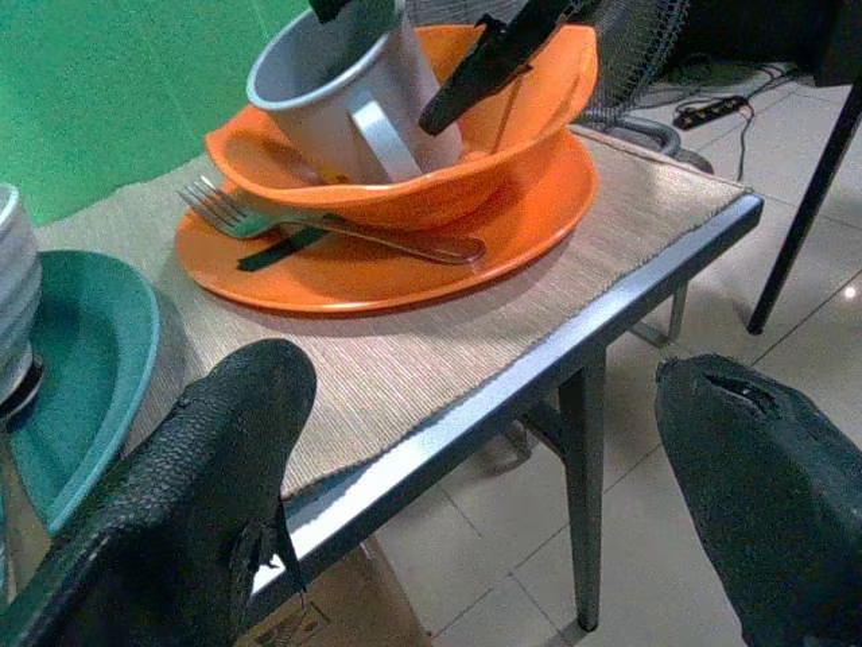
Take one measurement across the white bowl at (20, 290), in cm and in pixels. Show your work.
Actual size ≈ 7.4 cm
Endpoints: (20, 201), (20, 380)
Size in the image = 380 - 201 = 179 px
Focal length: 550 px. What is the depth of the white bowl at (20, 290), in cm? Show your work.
Distance = focal length · actual size / size in the image = 550 · 7.4 / 179 = 22.7 cm
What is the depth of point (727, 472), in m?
0.077
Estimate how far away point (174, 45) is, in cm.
35.6
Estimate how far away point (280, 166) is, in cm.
26.7
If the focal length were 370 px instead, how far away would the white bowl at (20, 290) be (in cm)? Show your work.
Distance = focal length · actual size / size in the image = 370 · 7.4 / 179 = 15.3 cm
